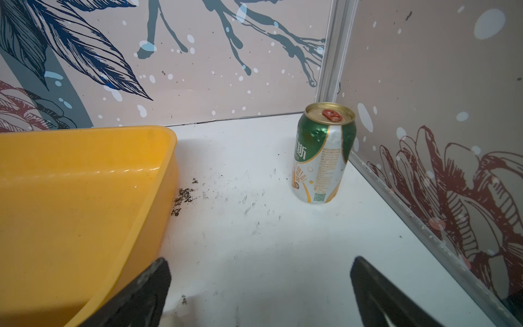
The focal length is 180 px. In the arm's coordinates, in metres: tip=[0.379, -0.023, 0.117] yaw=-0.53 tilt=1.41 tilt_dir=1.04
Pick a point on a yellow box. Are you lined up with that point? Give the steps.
Yellow box: at (88, 184)
Spot straight below the gripper: below the picture
Error right in the picture ≈ -0.260 m
Error up in the picture ≈ 0.156 m
Picture right, in the arm's axes = (cos(yaw), sin(yaw)) = (cos(-0.53), sin(-0.53)) = (0.863, -0.506)
Picture up, in the arm's axes = (-sin(yaw), cos(yaw)) = (0.506, 0.863)
Move = error right * picture right + error up * picture up = -0.260 * (0.863, -0.506) + 0.156 * (0.506, 0.863) = (-0.145, 0.266) m
New position = tip + move = (0.379, -0.023) + (-0.145, 0.266) = (0.234, 0.243) m
Distance to move = sqrt((-0.145)^2 + 0.266^2) = 0.303 m
Lined up (within 0.02 m)? 0.303 >= 0.02, so no
